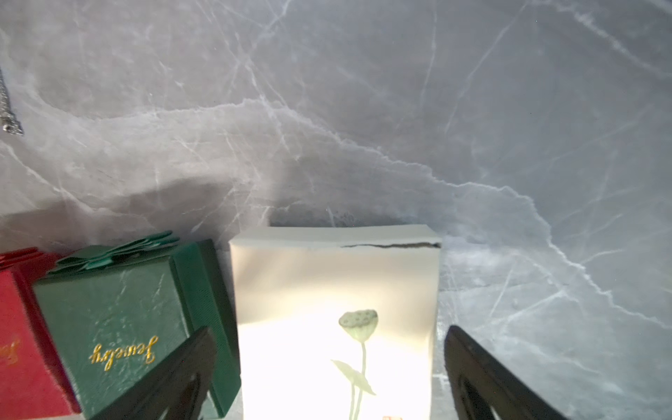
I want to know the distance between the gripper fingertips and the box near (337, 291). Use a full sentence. The straight-line distance between the gripper tips and the box near (337, 291) is 0.018 m.
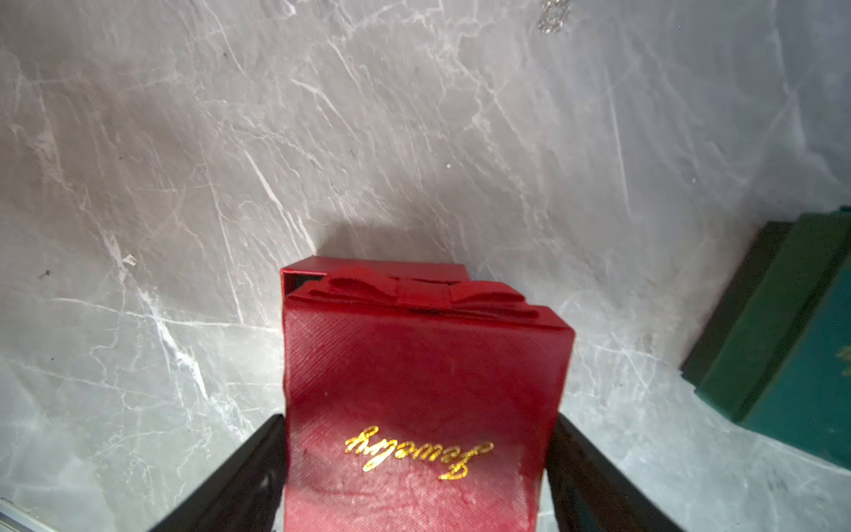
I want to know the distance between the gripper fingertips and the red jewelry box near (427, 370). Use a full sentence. The straight-line distance between the gripper tips and the red jewelry box near (427, 370) is 0.023 m.
